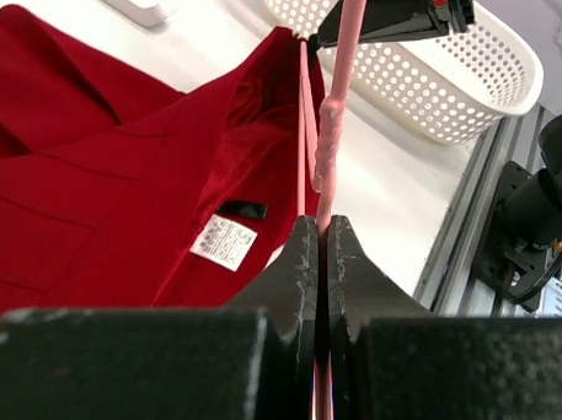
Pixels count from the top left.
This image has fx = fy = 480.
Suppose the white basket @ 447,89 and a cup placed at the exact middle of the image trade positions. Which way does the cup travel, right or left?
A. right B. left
A.
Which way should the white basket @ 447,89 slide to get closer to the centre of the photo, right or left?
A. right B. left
B.
